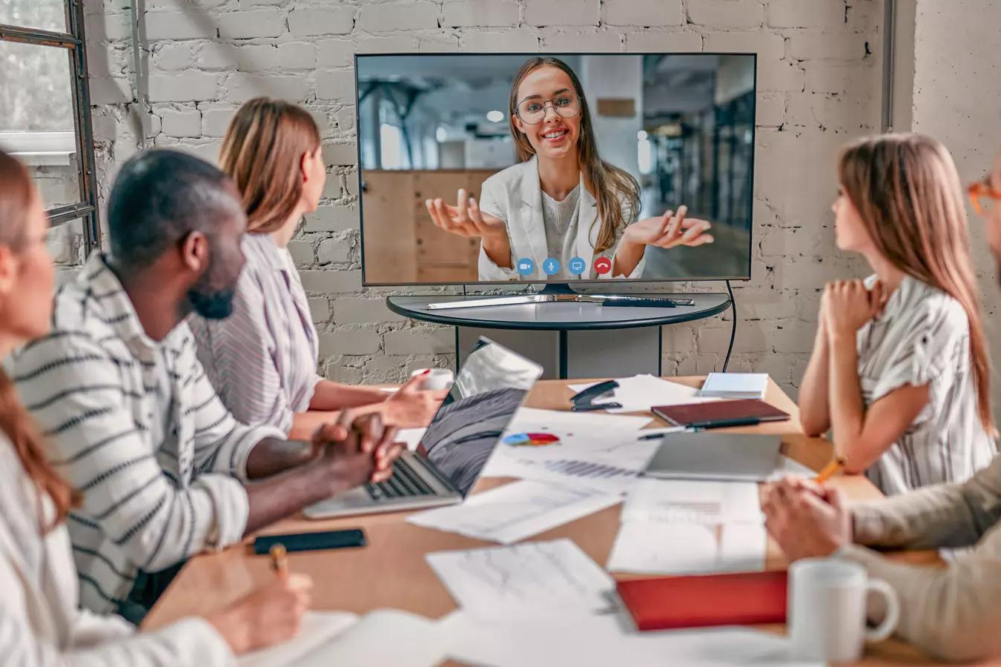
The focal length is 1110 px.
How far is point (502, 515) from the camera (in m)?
1.490
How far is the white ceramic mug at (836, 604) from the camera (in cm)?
103.2
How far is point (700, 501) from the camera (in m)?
1.521
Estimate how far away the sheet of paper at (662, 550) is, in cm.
133.7
